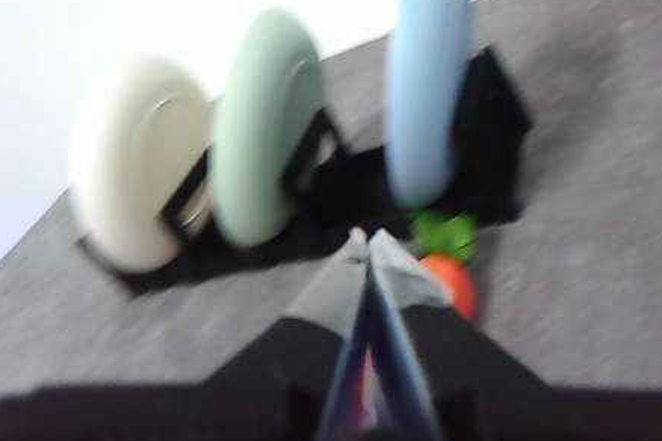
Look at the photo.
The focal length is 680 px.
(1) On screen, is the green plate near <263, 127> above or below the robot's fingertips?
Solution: above
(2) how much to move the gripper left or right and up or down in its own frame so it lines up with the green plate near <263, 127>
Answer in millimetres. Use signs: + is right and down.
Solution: [-77, 111]
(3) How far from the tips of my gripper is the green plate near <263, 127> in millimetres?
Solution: 370
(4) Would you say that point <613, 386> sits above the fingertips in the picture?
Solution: no
